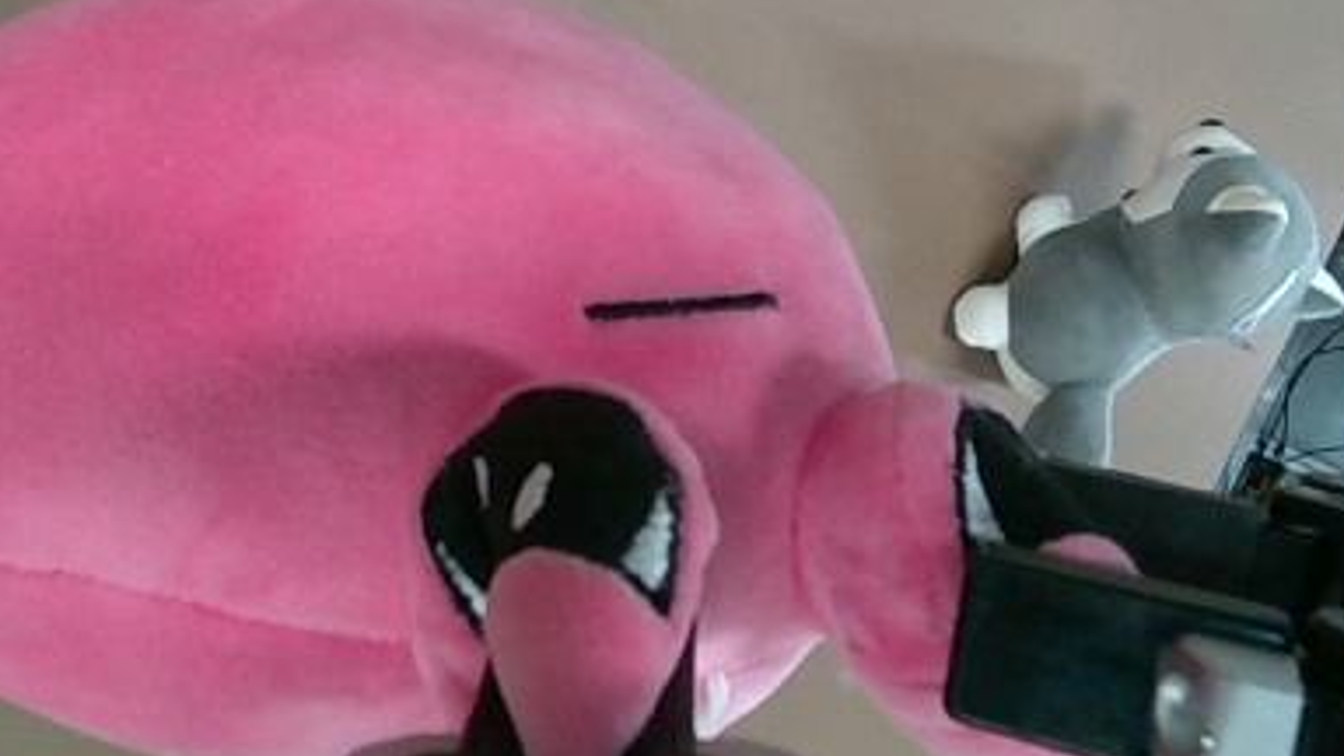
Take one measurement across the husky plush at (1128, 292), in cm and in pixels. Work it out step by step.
True span ≈ 19.4 cm
Edges: (1005, 374), (1294, 183)
Span in the image = sqrt((1294 - 1005)^2 + (374 - 183)^2) = 346 px
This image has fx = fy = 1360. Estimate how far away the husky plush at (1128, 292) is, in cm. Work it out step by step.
Distance from the camera = focal length * true span / span in the image = 1360 * 19.4 / 346 = 76.3 cm
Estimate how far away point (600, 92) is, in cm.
20.8
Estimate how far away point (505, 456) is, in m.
0.156
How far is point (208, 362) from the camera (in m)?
0.183
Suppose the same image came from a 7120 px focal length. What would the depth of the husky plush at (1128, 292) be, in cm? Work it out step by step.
Distance from the camera = focal length * true span / span in the image = 7120 * 19.4 / 346 = 399.2 cm
